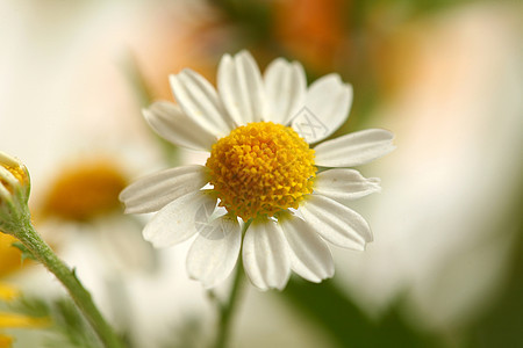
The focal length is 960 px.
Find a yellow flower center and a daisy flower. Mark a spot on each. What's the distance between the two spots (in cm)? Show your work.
Yellow flower center: at (262, 169), depth: about 8.4 cm
Daisy flower: at (259, 174), depth: about 8.4 cm
Gap in the image plane: about 0.0 cm
Depth gap = 8.4 - 8.4 = 0.0 cm
Straight-line distance = sqrt(gap in the image plane^2 + depth gap^2) = sqrt(0.0^2 + 0.0^2) = 0.0 cm
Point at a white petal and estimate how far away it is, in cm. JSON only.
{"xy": [162, 188], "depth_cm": 8.1}
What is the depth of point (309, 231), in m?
0.08
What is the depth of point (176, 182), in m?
0.08
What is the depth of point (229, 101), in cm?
9.0
